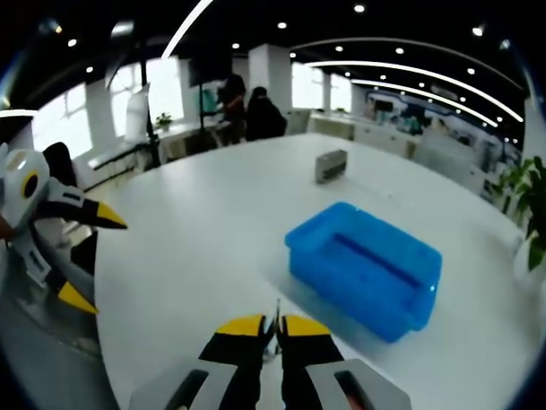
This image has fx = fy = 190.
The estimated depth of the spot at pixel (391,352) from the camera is 5 inches.
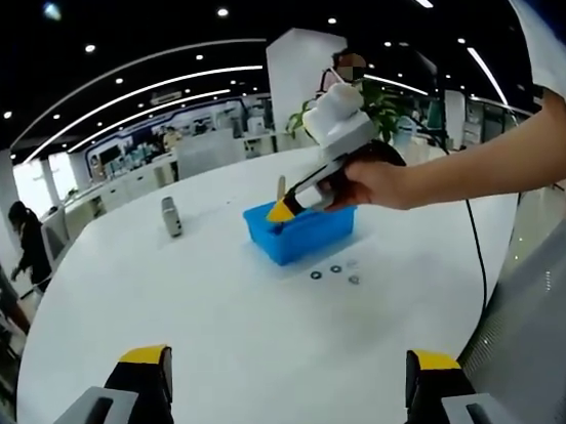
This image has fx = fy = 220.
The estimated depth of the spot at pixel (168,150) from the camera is 171 inches.
